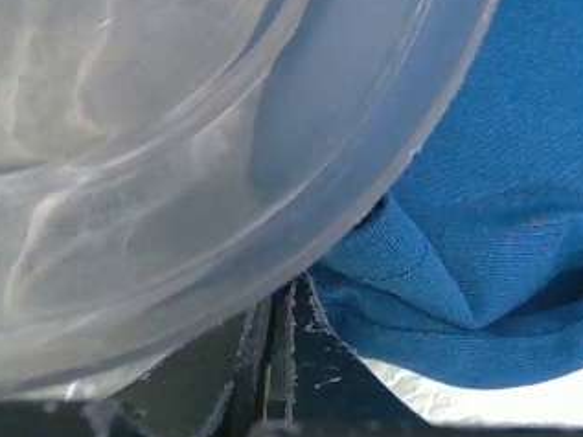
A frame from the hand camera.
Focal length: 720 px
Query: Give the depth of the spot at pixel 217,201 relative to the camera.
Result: approximately 0.159 m
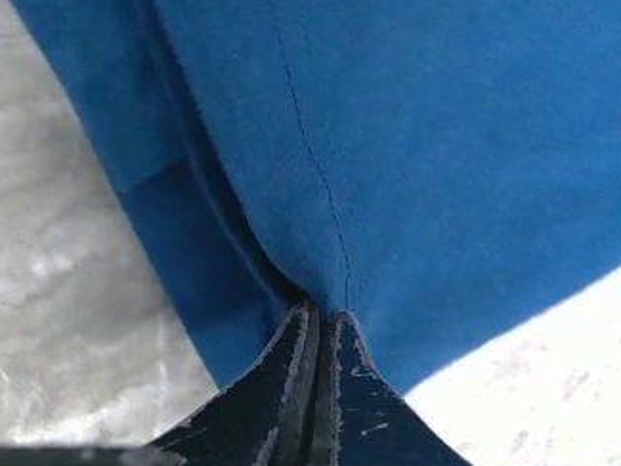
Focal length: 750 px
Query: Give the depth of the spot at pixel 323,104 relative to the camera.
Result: approximately 0.155 m
